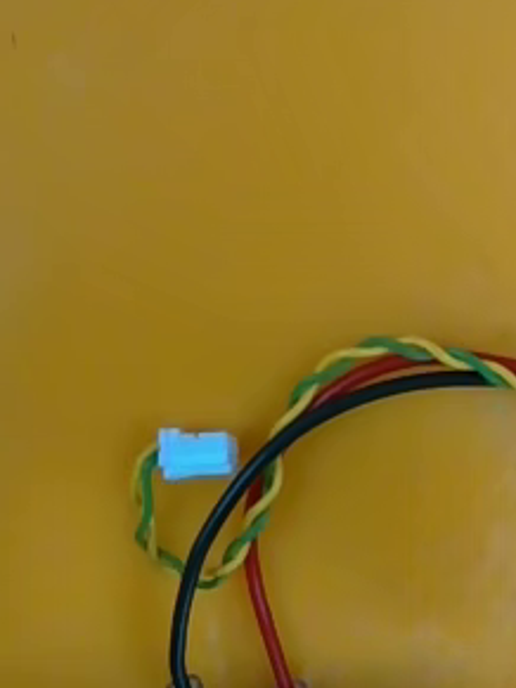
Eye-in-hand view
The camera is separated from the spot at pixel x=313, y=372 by 110 mm.
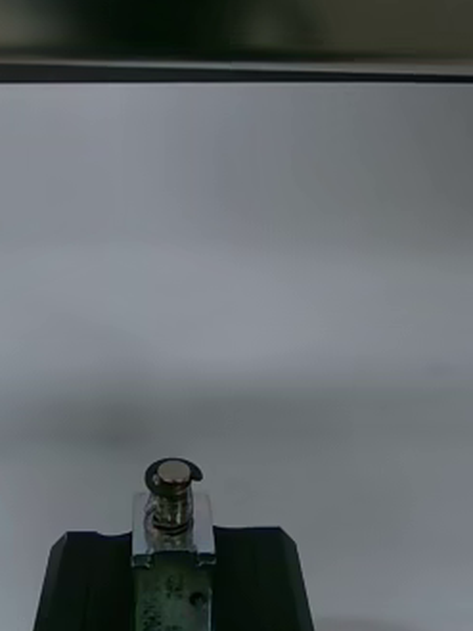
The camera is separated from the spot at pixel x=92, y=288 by 97 mm.
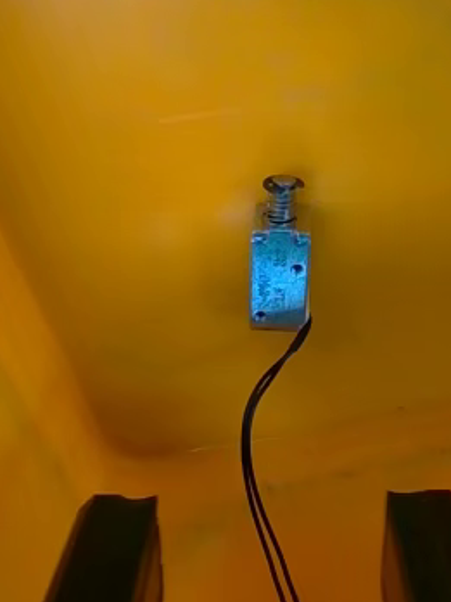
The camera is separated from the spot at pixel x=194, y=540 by 143 mm.
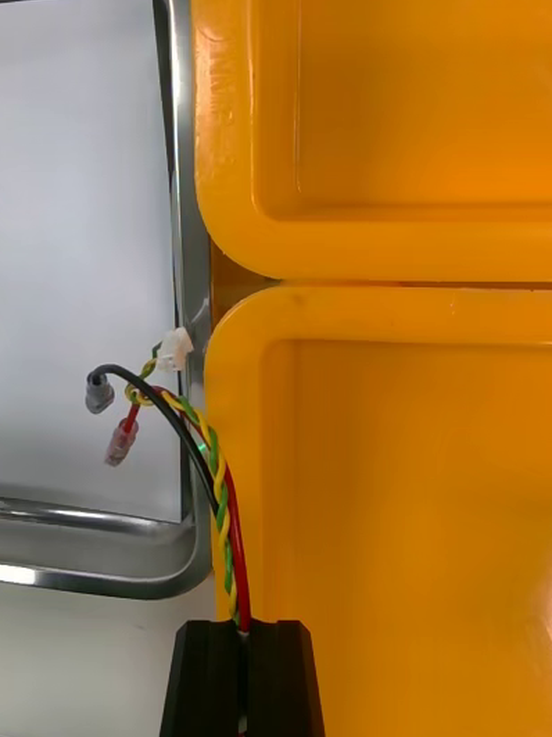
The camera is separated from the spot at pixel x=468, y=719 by 259 mm.
